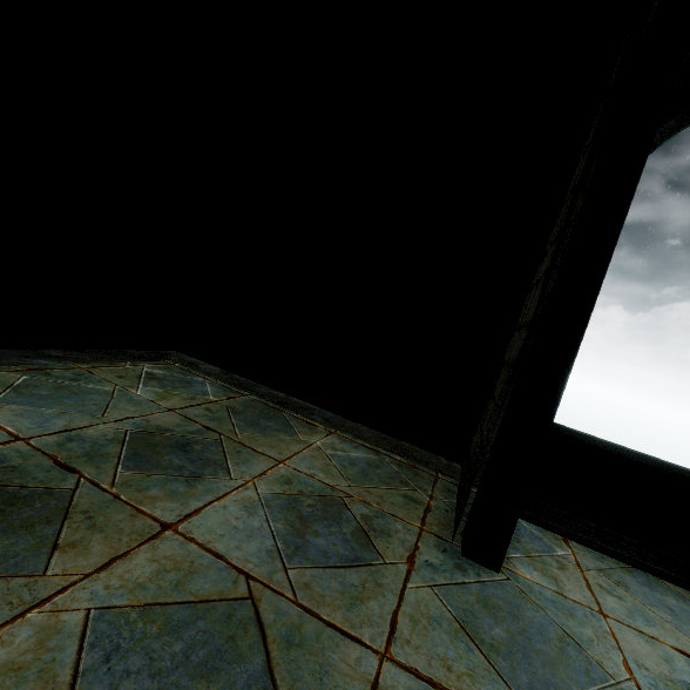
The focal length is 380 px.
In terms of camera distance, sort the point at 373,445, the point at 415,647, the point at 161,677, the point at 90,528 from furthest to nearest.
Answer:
the point at 373,445 → the point at 90,528 → the point at 415,647 → the point at 161,677

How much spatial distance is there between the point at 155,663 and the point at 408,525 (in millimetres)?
1833

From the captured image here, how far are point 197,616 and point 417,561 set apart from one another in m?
1.34

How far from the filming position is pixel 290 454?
11.0ft

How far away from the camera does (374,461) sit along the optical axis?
12.4ft

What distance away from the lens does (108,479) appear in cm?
224

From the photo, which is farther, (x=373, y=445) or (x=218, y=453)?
(x=373, y=445)

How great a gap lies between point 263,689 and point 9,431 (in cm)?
223

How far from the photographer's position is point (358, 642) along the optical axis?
5.39 ft

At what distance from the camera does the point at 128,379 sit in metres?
3.97

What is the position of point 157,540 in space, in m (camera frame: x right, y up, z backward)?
(-0.92, -0.97, -1.88)

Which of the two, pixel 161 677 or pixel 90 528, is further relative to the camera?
pixel 90 528

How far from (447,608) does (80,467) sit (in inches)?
88.5

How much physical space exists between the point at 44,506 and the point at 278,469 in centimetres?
148

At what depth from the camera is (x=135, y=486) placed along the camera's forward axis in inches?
88.6

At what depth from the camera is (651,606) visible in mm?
2647

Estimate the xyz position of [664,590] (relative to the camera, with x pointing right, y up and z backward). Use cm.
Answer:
(252, -194, -293)

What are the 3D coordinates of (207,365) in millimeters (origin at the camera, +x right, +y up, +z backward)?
(-1920, -298, -5283)

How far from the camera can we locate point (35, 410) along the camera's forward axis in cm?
278

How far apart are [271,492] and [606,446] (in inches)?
117

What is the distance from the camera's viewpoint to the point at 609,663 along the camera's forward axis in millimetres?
1963

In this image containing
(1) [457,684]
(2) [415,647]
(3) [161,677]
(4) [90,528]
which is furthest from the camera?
(4) [90,528]
